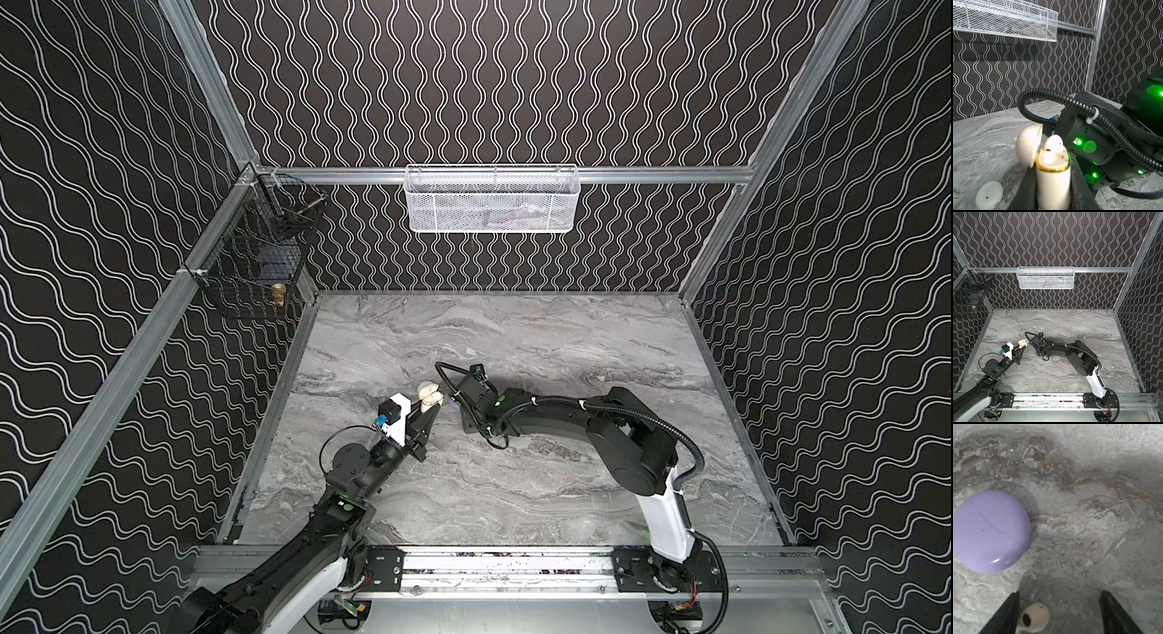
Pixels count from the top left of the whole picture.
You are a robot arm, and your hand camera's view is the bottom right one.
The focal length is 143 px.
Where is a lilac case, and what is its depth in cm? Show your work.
Location: (990, 531)
Edges: (976, 493), (1004, 569)
Size in pixels = sqrt((1004 - 976)^2 + (569 - 493)^2) = 81 px
Actual size ≈ 4.7 cm
Depth = focal length * actual size / size in pixels = 143 * 4.7 / 81 = 8.3 cm
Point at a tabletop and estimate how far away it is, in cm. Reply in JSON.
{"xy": [1141, 474], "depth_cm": 10.6}
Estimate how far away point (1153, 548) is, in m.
0.100
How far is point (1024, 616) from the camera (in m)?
0.094
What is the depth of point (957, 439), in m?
0.113
